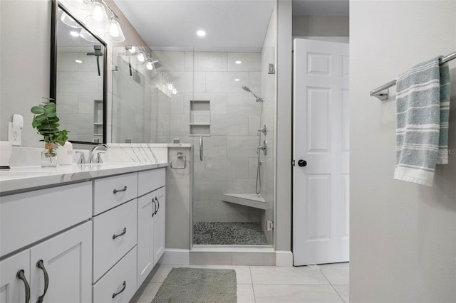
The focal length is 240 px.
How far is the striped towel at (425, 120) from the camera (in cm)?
70.9
